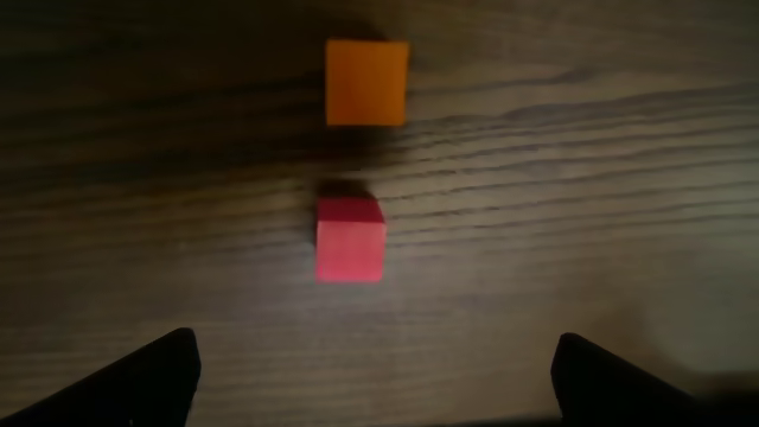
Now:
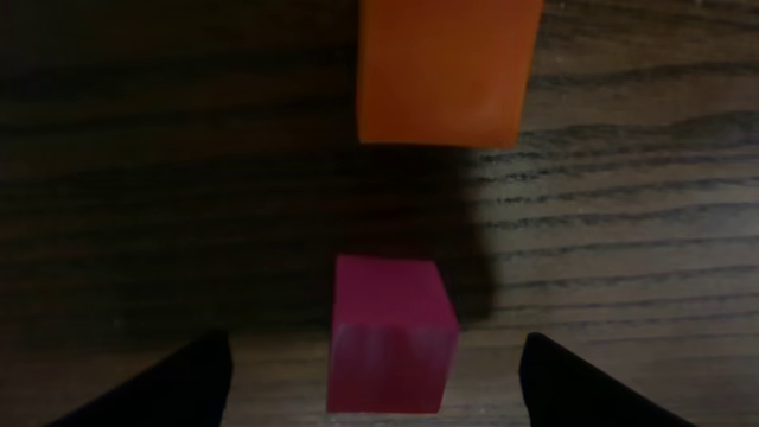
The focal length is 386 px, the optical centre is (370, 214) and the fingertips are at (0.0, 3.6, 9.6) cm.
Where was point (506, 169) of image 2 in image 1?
[414, 141]
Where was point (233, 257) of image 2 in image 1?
[255, 199]
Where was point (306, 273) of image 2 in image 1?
[299, 207]
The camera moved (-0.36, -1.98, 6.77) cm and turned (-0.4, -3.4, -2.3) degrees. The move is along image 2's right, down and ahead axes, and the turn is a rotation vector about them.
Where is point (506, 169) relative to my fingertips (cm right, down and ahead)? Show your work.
Same point in image 1: (414, 141)
Lens distortion: small
Without the rotation = (414, 141) rotated by (0.4, 3.4, 2.3) degrees = (440, 140)
Disparity in x = 440 - 506 = -66 px
Pixels from centre = 440 - 370 = 70 px
Depth = (focal length * move right - pixels from centre * move ahead) / disparity = (386 * (-0.36) - 70 * 6.77) / (-66) = (-138.96 - 473.9) / (-66) = -612.86 / (-66) = 9.3 cm
Right of the camera = (x - centre x) * depth / focal length = (506 - 370) * 9.3 / 386 = 3.3 cm
Down from the camera = (y - centre y) * depth / focal length = (169 - 214) * 9.3 / 386 = -1.1 cm
From the fingertips = (right, down, depth) - fingertips = (3.3, -1.1, 9.3) - (0.0, 3.6, 9.6) = (3.3, -4.7, -0.3) cm
Would closing now pinch that exact spot? no
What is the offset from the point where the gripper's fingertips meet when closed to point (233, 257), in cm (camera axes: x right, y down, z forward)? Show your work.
Same point in image 1: (255, 199)
Lens distortion: small
Without the rotation = (255, 199) rotated by (0.4, 3.4, 2.3) degrees = (280, 192)
Disparity in y = 192 - 257 = -65 px
Pixels from centre = 192 - 214 = -22 px
Depth = (focal length * move down - pixels from centre * move ahead) / disparity = (386 * (-1.98) - (-22) * 6.77) / (-65) = (-764.28 - (-148.94)) / (-65) = -615.34 / (-65) = 9.5 cm
Right of the camera = (x - centre x) * depth / focal length = (233 - 370) * 9.5 / 386 = -3.4 cm
Down from the camera = (y - centre y) * depth / focal length = (257 - 214) * 9.5 / 386 = 1.1 cm
From the fingertips = (right, down, depth) - fingertips = (-3.4, 1.1, 9.5) - (0.0, 3.6, 9.6) = (-3.4, -2.5, -0.1) cm
Would closing now pinch that exact spot? no
